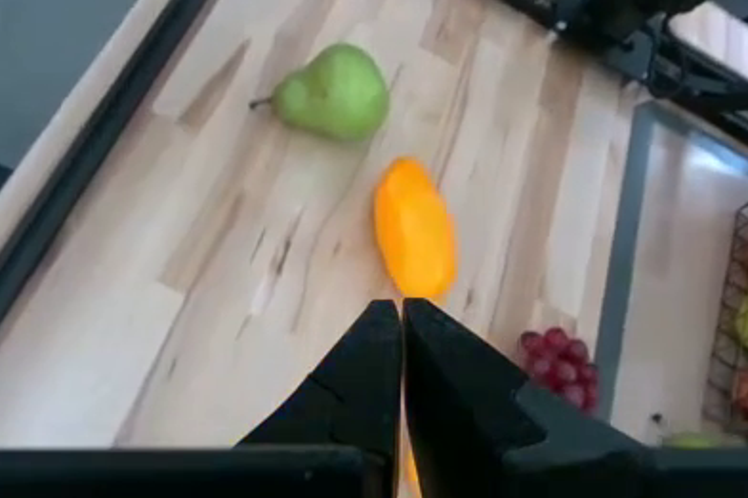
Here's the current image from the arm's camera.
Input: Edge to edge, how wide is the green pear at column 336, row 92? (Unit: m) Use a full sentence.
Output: The width across the green pear at column 336, row 92 works out to 0.08 m.
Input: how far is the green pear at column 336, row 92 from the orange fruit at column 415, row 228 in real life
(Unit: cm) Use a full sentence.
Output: In the real scene, the orange fruit at column 415, row 228 and the green pear at column 336, row 92 are separated by 12 cm, point to point.
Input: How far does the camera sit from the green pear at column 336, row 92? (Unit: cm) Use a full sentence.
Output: The camera sees the green pear at column 336, row 92 at a depth of 47 cm.
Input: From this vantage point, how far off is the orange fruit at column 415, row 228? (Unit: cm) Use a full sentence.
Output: From where the picture was taken, the orange fruit at column 415, row 228 is about 46 cm away.
